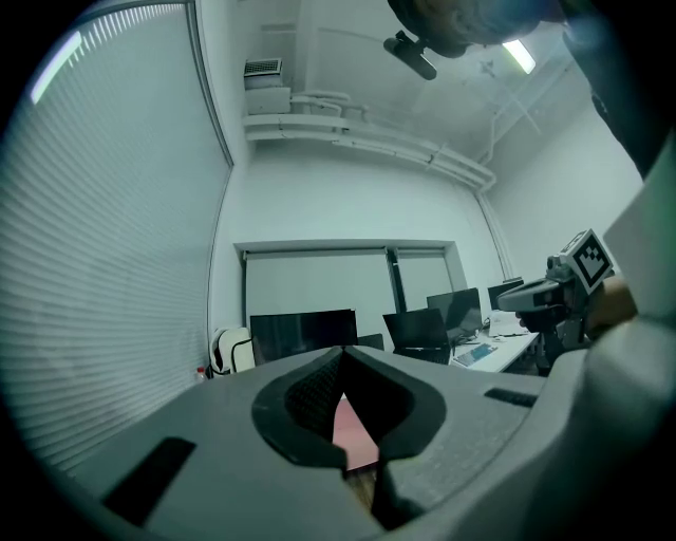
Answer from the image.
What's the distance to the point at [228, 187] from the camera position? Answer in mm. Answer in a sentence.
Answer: From where the picture was taken, the point at [228, 187] is about 987 millimeters away.
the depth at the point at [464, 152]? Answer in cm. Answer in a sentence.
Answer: Seen from the camera, the point at [464, 152] lies at a depth of 187.6 centimeters.
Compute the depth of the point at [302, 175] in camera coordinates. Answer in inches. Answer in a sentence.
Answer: The camera sees the point at [302, 175] at a depth of 57.2 inches.
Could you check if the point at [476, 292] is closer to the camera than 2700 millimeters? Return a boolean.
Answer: true
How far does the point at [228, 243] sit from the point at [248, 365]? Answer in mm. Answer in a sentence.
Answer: The distance from the point at [248, 365] to the point at [228, 243] is 846 millimeters.
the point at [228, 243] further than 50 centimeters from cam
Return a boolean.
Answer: true
